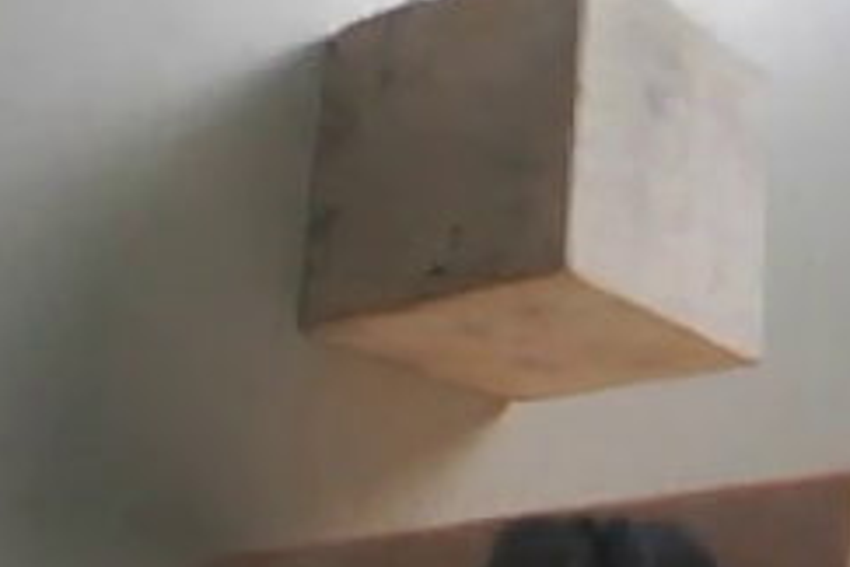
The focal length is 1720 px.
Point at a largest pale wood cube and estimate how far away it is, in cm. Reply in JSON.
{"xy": [540, 141], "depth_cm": 18.6}
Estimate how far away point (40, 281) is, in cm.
17.2
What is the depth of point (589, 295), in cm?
18.4
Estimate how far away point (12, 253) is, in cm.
17.0
